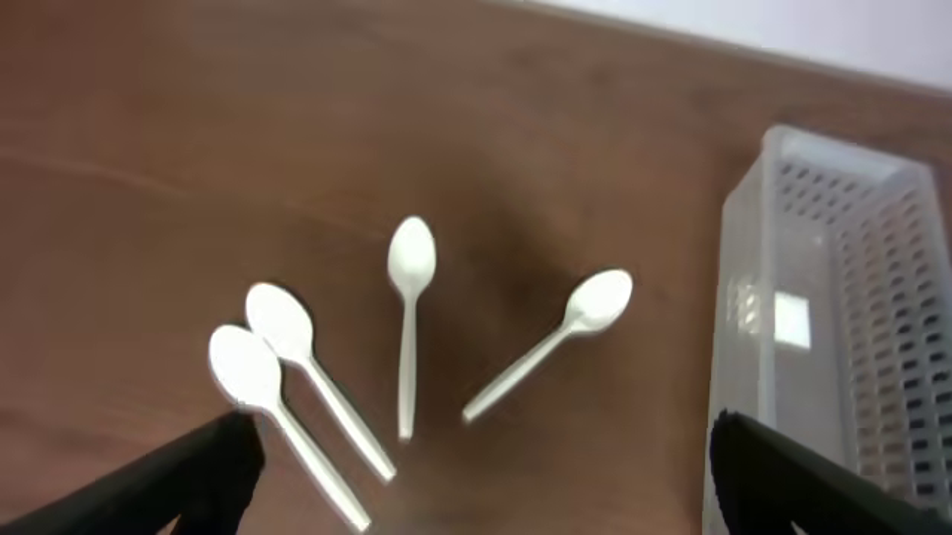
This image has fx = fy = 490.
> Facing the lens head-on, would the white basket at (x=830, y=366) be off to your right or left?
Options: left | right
left
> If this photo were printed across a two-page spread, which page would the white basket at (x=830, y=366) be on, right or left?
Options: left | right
right
